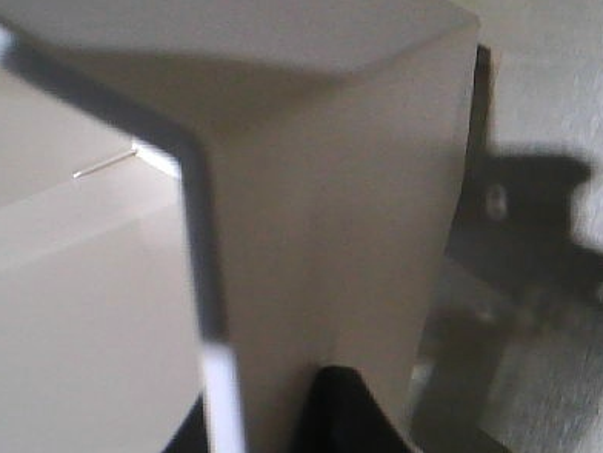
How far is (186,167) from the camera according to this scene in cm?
6.8

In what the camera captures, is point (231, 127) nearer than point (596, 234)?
Yes

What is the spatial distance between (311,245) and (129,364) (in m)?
0.258

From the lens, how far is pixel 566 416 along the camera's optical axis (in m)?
0.659

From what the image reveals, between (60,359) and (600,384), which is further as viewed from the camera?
(600,384)

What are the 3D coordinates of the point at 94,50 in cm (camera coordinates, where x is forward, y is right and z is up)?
(8.0, -2.2, 1.9)

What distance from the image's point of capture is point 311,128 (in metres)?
0.095

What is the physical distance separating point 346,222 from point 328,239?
0.011 m

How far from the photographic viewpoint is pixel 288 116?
0.087m

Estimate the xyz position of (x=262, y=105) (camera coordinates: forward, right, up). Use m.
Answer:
(0.085, -0.004, 0.014)

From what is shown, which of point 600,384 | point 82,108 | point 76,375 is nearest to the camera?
point 82,108

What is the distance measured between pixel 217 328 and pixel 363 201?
6.5cm

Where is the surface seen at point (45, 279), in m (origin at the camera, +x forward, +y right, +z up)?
(0.395, -0.133, -0.028)

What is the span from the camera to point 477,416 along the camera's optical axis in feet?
2.265

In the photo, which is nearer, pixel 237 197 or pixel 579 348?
pixel 237 197

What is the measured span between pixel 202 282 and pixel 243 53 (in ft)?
0.141

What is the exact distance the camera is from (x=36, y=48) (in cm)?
7.3

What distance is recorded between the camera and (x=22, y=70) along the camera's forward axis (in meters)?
0.072

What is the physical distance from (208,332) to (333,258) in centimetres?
4.5

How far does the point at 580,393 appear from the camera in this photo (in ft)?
2.146

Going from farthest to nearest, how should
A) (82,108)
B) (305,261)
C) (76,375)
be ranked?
(76,375)
(305,261)
(82,108)

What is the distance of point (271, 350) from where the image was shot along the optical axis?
0.091 meters
